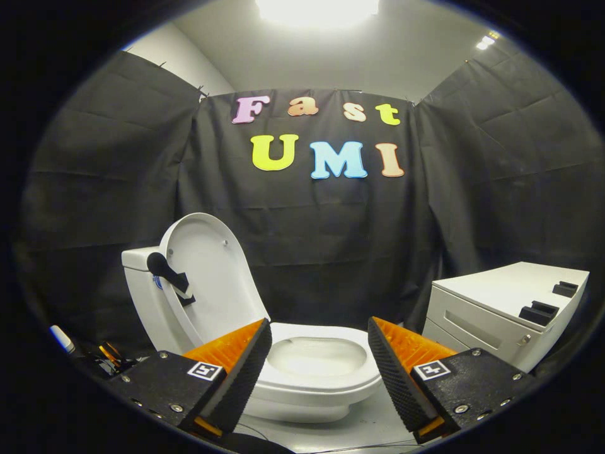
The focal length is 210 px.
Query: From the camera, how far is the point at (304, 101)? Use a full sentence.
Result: The camera is separated from the point at (304, 101) by 1.215 m.
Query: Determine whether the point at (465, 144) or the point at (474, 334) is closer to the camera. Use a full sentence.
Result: Depth-wise, of the point at (465, 144) and the point at (474, 334), the nearer is the point at (474, 334).
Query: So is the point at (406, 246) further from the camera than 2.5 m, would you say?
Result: No.
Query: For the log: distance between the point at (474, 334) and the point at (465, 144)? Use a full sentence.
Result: Measured point to point, the point at (474, 334) and the point at (465, 144) are 1.156 m apart.
